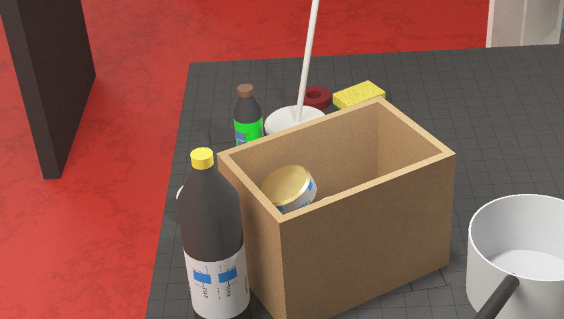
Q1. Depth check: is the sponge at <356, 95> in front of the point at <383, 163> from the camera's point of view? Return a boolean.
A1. False

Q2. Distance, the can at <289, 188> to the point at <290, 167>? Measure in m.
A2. 0.05 m.

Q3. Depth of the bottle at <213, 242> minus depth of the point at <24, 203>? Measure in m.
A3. -1.45 m.

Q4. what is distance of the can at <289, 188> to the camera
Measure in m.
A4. 1.34 m.

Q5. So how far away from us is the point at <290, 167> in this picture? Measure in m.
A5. 1.38 m.

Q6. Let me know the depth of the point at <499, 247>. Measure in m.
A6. 1.46 m.

